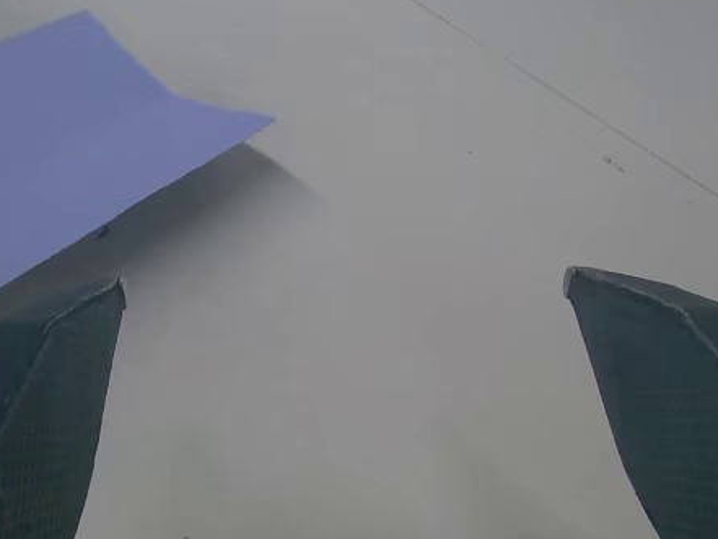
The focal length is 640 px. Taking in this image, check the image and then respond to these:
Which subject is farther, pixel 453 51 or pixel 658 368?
pixel 453 51

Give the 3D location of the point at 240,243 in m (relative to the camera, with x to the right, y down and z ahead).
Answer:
(-0.043, -0.010, 0.229)

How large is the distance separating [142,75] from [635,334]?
0.234 meters

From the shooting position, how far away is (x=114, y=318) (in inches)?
3.86

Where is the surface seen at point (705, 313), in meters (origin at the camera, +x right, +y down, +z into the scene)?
(0.040, 0.005, 0.078)

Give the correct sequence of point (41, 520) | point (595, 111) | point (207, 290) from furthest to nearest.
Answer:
point (595, 111)
point (207, 290)
point (41, 520)

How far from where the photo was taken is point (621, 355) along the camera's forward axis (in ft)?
0.305

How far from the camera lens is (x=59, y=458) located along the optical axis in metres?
0.071

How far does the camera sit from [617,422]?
95 millimetres

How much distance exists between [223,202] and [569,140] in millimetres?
158

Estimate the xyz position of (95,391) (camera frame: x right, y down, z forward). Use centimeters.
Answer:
(-3.6, 1.7, 8.6)

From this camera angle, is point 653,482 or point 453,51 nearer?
point 653,482

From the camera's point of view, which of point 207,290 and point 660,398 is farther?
point 207,290

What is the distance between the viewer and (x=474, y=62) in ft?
1.043

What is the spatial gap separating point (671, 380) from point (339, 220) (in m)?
0.172

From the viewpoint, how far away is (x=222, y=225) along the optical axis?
0.232 m

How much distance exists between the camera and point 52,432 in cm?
6.9

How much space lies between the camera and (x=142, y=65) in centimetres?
26.4

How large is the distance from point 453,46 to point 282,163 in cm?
12.5

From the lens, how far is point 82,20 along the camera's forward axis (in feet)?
0.908

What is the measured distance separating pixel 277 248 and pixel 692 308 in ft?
0.545

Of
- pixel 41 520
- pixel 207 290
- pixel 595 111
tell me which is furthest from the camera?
pixel 595 111

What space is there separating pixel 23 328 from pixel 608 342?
8.0cm
